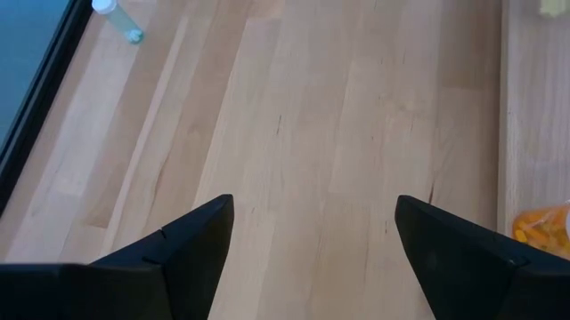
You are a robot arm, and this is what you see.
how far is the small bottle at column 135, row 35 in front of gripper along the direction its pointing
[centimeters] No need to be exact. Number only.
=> 32
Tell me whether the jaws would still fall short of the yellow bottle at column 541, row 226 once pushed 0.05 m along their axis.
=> yes
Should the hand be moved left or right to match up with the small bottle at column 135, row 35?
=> left
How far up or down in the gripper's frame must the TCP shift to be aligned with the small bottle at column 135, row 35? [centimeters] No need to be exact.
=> 9 up
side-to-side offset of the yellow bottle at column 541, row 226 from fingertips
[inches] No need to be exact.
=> 7 to the right
